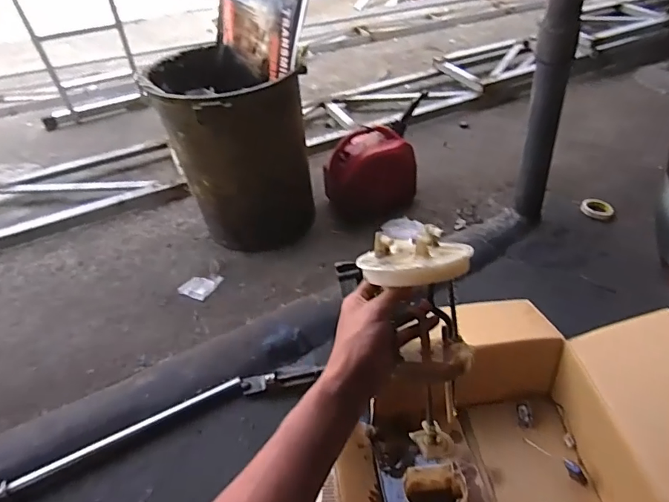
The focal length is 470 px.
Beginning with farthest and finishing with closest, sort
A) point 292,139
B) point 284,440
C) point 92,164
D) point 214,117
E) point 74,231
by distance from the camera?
1. point 92,164
2. point 74,231
3. point 292,139
4. point 214,117
5. point 284,440

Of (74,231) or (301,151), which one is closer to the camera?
(301,151)

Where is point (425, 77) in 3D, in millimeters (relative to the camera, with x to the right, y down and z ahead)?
(489, -929, 2458)

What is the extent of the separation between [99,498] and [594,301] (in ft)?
4.35

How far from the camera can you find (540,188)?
1409 millimetres

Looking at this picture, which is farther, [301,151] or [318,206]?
[318,206]

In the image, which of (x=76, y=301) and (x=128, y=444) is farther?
(x=76, y=301)

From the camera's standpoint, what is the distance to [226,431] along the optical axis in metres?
1.10

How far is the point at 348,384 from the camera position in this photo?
1.444 ft

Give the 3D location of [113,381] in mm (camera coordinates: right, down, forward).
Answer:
(-559, 332, 1240)

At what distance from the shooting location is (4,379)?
129.2 centimetres

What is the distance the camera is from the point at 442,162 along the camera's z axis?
198.5 cm

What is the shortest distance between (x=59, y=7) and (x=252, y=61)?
1380 millimetres

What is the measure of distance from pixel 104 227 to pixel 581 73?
2347mm

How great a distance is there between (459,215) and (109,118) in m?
1.86

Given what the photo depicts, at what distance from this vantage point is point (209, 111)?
1214 millimetres

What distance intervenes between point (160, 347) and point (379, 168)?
0.87 metres

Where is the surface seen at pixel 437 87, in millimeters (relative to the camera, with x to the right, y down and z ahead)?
(572, -899, 2523)

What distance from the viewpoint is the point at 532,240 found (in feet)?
4.74

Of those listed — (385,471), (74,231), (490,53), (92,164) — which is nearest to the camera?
(385,471)

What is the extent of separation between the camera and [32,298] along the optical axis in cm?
151.6

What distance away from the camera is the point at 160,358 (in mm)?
1285

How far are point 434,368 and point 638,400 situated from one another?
1.889ft
